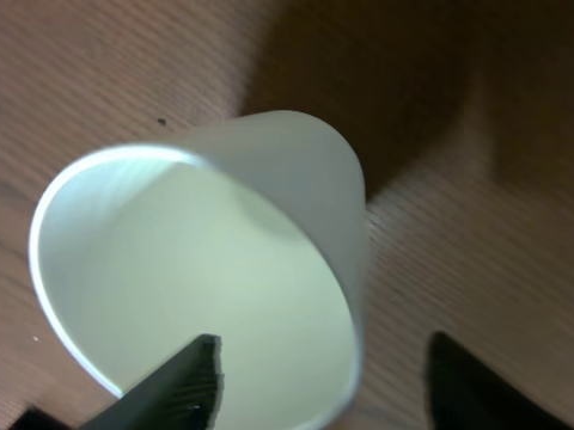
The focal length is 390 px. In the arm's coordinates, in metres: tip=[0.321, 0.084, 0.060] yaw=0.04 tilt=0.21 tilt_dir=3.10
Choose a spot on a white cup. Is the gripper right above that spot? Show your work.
White cup: pixel (234, 213)
Spot straight below the gripper: (349, 226)
Error right in the image ≈ -0.043 m
Error up in the image ≈ 0.009 m
Image right, in the arm's axes = (cos(yaw), sin(yaw)) = (cos(0.04), sin(0.04)) = (0.999, 0.040)
Image up, in the arm's axes = (-sin(yaw), cos(yaw)) = (-0.040, 0.999)
Move = error right * image right + error up * image up = -0.043 * (0.999, 0.040) + 0.009 * (-0.040, 0.999) = (-0.043, 0.007) m
Target = tip + move = (0.321, 0.084) + (-0.043, 0.007) = (0.278, 0.091) m
Length of the move = sqrt((-0.043)^2 + 0.007^2) = 0.044 m
Lined up (within 0.02 m)? 0.044 >= 0.02, so no
